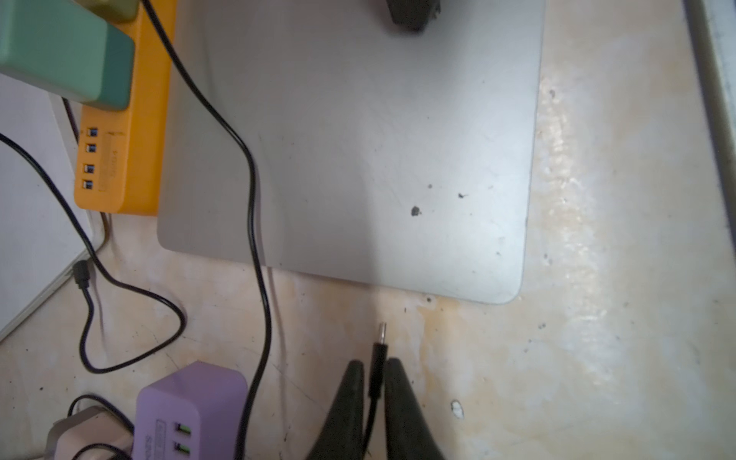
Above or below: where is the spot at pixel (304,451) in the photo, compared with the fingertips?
The spot at pixel (304,451) appears below the fingertips in the photo.

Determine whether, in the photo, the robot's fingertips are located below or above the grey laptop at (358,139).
In the photo, the robot's fingertips are below the grey laptop at (358,139).

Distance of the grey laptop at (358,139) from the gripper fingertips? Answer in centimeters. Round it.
My estimate: 9 centimeters.

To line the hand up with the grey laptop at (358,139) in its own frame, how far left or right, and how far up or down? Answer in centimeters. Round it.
Move the gripper 1 centimeter left and 7 centimeters up.

